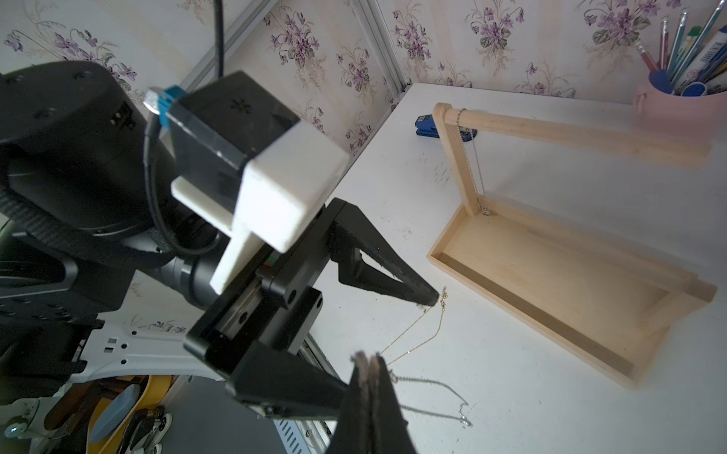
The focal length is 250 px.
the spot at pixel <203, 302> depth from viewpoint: 150 mm.
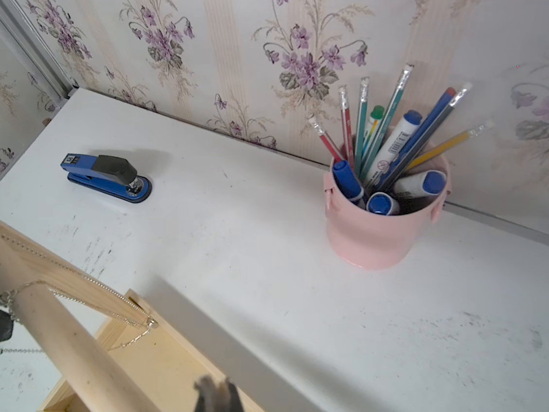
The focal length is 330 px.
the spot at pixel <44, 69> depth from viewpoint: 574 mm.
